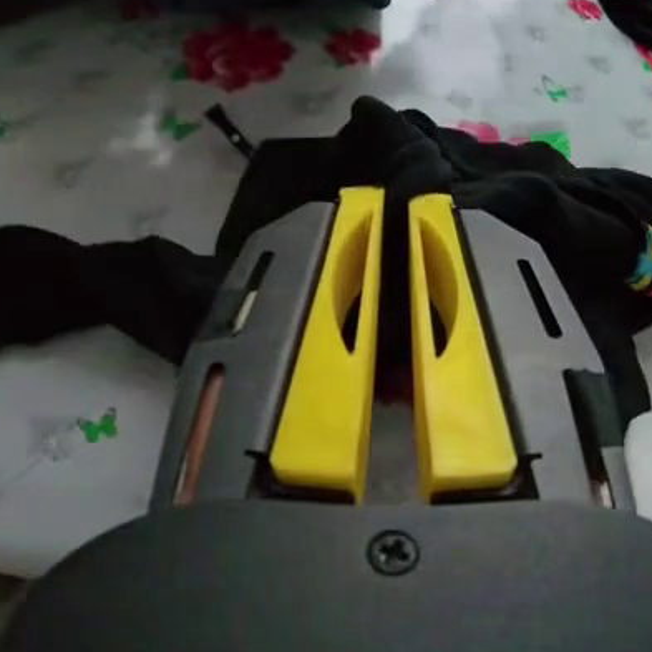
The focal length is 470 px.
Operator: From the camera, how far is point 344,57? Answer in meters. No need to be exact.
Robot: 0.59
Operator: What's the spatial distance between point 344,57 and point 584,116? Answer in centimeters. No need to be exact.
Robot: 39
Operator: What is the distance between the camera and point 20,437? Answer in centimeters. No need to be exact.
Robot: 44
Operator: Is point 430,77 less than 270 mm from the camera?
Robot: No.
